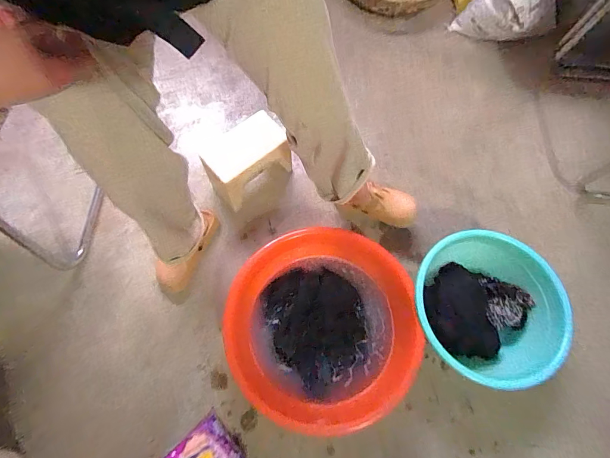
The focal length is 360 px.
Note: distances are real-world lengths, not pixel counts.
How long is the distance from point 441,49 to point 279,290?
44.38 inches

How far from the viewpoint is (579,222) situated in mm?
1111

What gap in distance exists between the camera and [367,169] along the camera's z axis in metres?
0.873

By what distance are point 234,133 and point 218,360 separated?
733mm

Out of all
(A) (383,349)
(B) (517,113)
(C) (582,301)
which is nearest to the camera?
(A) (383,349)

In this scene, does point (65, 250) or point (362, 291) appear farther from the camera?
point (65, 250)

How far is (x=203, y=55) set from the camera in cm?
129.0

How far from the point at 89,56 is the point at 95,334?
797 mm

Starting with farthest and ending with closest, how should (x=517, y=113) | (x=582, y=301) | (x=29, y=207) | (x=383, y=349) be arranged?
(x=517, y=113) → (x=29, y=207) → (x=582, y=301) → (x=383, y=349)

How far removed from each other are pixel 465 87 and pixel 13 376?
1.662m

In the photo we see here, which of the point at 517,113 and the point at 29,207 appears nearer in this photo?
the point at 29,207

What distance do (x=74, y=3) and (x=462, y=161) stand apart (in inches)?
44.05

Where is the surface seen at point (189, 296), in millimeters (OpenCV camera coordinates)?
(-324, 190, 1002)

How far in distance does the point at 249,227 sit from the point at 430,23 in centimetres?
109.9

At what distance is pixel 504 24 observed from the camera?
1265 mm

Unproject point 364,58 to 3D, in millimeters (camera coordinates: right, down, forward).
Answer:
(233, -665, 1390)

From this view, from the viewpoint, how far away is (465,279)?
38.47 inches

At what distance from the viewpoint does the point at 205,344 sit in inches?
37.69

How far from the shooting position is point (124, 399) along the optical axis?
91.2 centimetres

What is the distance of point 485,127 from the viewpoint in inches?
49.13

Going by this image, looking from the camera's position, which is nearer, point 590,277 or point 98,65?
point 98,65

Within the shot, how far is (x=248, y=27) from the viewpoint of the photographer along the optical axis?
0.516 meters

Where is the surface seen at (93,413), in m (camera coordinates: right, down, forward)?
(-0.529, 0.460, 0.891)
